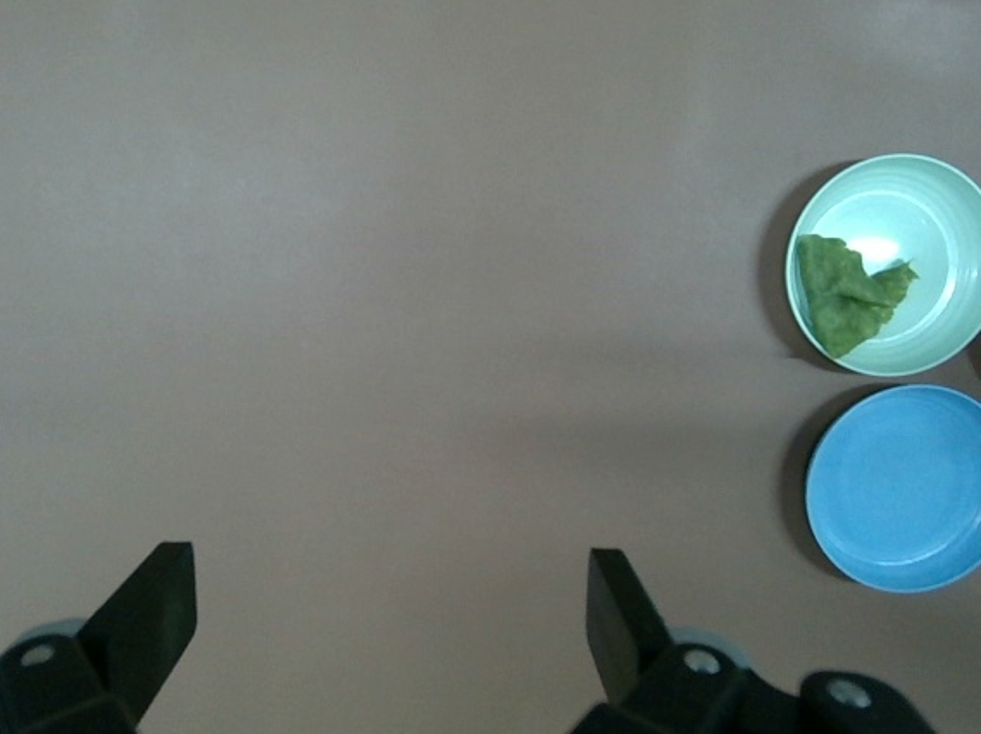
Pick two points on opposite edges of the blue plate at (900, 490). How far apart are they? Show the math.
True size ≈ 19.6 cm
Edges: (892, 388), (892, 591)
Size in pixels = 591 - 388 = 203 px
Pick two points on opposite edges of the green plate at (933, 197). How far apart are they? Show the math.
True size ≈ 20.1 cm
Edges: (882, 155), (882, 376)
Size in pixels = 376 - 155 = 221 px
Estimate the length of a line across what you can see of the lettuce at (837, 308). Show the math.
True size ≈ 9.1 cm
Edges: (824, 346), (859, 252)
Size in pixels = sqrt((859 - 824)^2 + (346 - 252)^2) = 100 px
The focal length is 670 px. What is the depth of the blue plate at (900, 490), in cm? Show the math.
Depth = focal length * true size / size in pixels = 670 * 19.6 / 203 = 64.7 cm
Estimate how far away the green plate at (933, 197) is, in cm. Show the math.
Depth = focal length * true size / size in pixels = 670 * 20.1 / 221 = 60.9 cm
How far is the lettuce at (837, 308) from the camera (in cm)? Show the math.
Depth = focal length * true size / size in pixels = 670 * 9.1 / 100 = 61.0 cm
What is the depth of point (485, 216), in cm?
60.6
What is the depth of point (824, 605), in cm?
64.6
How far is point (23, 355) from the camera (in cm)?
60.3
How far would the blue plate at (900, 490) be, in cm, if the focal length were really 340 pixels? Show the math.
Depth = focal length * true size / size in pixels = 340 * 19.6 / 203 = 32.8 cm
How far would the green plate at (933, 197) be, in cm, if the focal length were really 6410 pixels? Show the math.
Depth = focal length * true size / size in pixels = 6410 * 20.1 / 221 = 583.0 cm
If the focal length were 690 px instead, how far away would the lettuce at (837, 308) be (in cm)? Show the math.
Depth = focal length * true size / size in pixels = 690 * 9.1 / 100 = 62.8 cm
